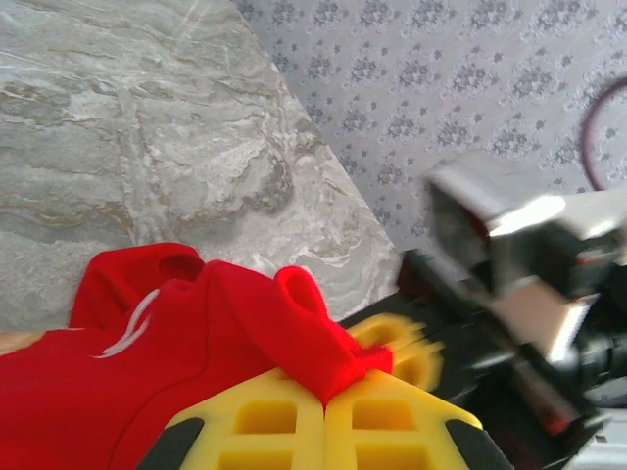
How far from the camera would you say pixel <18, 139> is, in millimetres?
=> approximately 318 millimetres
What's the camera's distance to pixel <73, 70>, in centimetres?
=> approximately 38.0 centimetres
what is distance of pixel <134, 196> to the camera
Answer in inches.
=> approximately 14.6 inches
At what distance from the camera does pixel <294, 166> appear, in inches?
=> approximately 22.2 inches
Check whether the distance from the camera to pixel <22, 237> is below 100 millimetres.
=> no
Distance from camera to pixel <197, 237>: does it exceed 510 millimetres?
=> no
